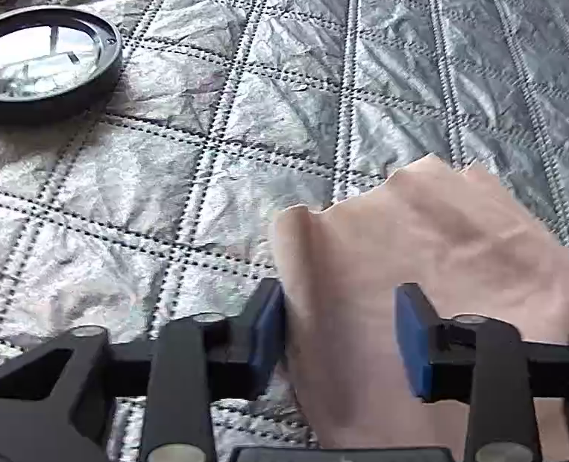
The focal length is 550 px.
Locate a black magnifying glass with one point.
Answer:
(23, 64)

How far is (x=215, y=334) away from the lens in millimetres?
94

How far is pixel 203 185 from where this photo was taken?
17.7 centimetres

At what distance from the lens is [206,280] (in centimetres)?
15.9

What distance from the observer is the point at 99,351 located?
85 millimetres

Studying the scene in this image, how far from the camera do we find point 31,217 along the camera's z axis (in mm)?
155

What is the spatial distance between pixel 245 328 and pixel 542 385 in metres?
0.051

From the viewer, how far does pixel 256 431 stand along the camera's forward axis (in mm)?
129

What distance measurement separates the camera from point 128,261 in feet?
0.512

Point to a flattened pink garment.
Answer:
(463,258)

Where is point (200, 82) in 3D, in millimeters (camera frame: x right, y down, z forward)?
(-32, -55, 202)

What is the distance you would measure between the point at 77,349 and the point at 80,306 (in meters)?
0.064

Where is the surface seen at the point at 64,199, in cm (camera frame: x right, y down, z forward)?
(-6.8, -0.8, 16.1)

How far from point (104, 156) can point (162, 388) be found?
116 mm

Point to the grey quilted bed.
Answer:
(344,50)

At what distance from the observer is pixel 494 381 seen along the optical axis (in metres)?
0.074
